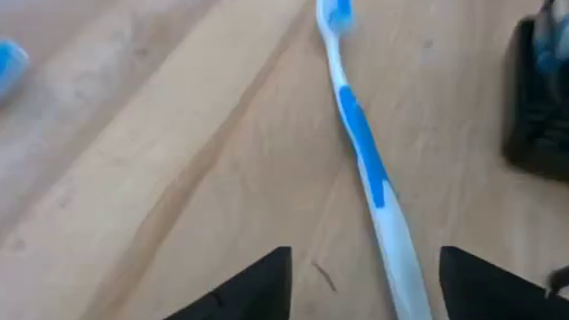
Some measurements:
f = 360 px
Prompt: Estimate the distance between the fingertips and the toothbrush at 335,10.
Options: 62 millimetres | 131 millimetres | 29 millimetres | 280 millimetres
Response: 131 millimetres

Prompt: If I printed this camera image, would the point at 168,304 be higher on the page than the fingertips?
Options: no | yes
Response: no

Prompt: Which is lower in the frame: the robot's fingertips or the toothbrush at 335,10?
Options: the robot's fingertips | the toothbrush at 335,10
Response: the robot's fingertips

